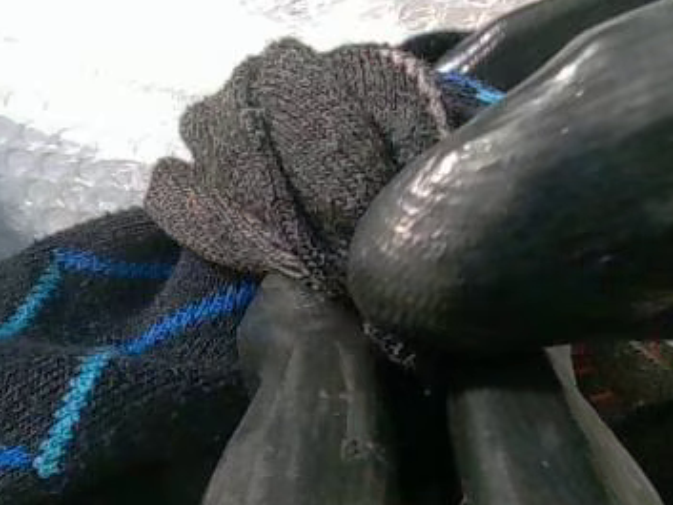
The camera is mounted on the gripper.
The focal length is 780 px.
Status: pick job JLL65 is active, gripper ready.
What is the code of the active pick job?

JLL65

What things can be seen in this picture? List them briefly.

Dark socks, black gripper fingers, bubble wrap

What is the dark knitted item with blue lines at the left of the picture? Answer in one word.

Sock

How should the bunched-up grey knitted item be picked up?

Pinch a fold of the fabric firmly and lift it slowly so it doesn't slip or snag.

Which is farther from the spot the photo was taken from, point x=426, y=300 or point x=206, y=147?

point x=206, y=147

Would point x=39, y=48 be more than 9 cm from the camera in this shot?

yes

